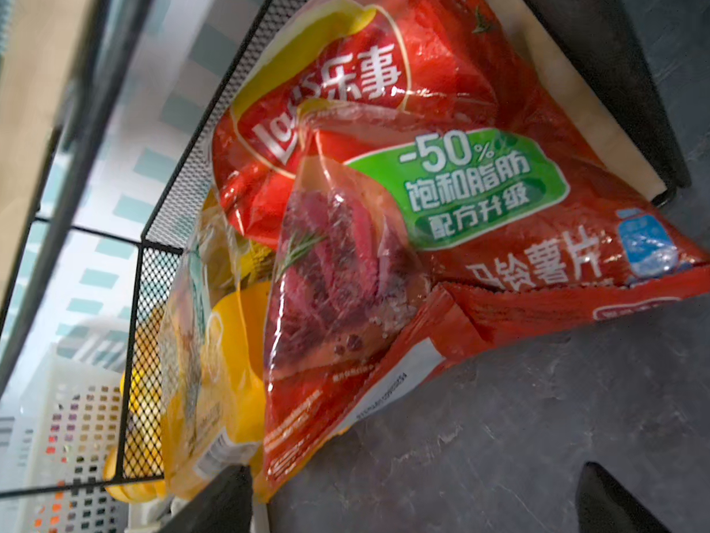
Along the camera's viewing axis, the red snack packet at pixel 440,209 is 11 cm out.
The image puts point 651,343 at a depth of 12 cm.
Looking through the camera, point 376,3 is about 15 cm away.
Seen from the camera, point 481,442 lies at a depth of 17 cm.
